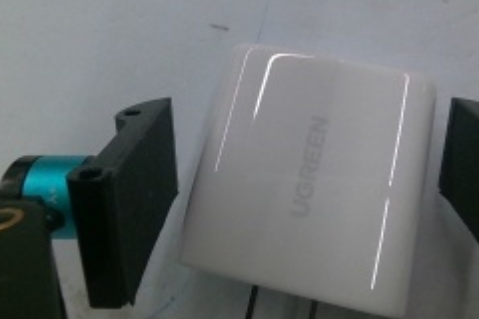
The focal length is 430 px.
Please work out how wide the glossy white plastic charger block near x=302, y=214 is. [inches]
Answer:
1.7 inches
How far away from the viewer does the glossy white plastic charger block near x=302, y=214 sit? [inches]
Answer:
3.3 inches
